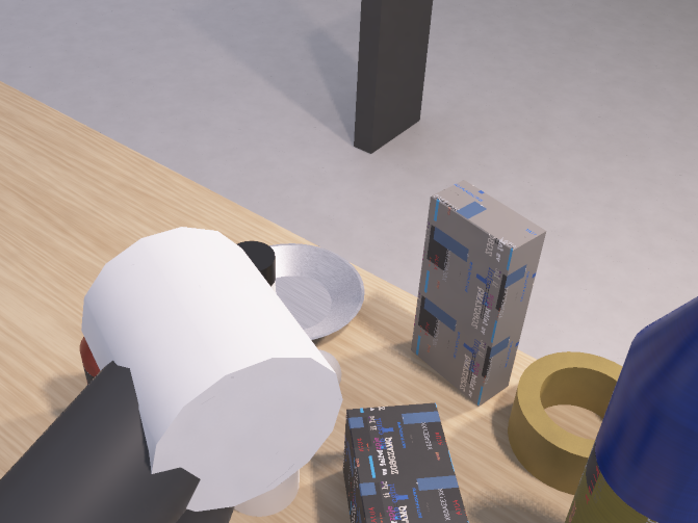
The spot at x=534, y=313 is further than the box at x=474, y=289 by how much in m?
My estimate is 1.233 m.
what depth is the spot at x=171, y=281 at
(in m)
0.303 m.
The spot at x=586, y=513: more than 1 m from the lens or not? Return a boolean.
false
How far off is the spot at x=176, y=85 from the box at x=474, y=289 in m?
They're about 2.191 m apart.
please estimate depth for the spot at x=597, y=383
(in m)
Roughly 0.691 m.
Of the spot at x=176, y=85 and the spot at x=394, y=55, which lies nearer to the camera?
The spot at x=394, y=55 is nearer the lens.
